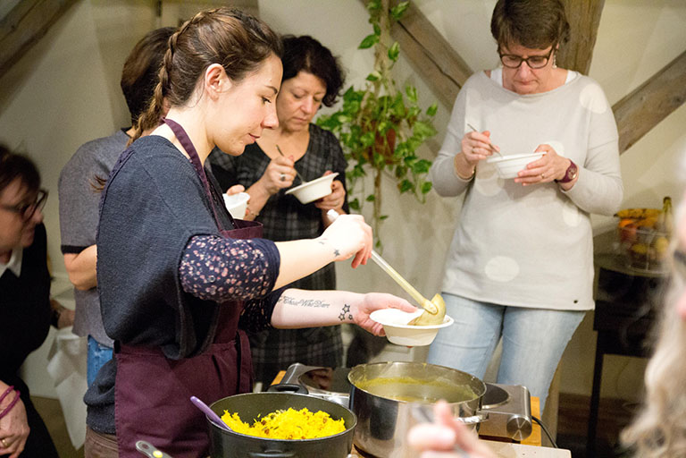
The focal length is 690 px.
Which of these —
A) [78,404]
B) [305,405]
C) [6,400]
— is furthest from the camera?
[78,404]

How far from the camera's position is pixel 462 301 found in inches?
90.0

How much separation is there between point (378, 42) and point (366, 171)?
2.05 ft

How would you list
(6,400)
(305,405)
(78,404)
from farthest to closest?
(78,404)
(6,400)
(305,405)

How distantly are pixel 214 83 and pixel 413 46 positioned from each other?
1892 mm

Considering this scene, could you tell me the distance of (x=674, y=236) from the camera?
0.68m

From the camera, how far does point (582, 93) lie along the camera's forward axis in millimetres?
2182

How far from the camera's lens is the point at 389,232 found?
10.8 feet

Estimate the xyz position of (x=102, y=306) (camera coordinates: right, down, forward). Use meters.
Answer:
(-0.43, 0.14, 1.24)

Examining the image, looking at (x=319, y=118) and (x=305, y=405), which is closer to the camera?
(x=305, y=405)

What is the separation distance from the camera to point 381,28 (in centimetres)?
297

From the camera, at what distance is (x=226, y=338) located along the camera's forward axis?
4.40 ft

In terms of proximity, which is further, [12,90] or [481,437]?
[12,90]

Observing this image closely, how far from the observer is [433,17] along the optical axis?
3.08 m

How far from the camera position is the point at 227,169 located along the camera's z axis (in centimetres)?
236

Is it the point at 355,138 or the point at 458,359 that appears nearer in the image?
the point at 458,359

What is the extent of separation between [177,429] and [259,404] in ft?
0.58

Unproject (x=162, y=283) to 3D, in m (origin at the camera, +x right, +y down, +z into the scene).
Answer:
(-0.29, 0.09, 1.10)

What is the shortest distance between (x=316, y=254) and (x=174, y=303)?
0.83ft

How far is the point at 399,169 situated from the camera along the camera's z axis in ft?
10.1

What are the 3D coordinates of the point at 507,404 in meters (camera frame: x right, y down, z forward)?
(0.35, 0.37, 1.44)

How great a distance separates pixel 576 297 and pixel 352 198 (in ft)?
4.35

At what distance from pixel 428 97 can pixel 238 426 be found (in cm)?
226
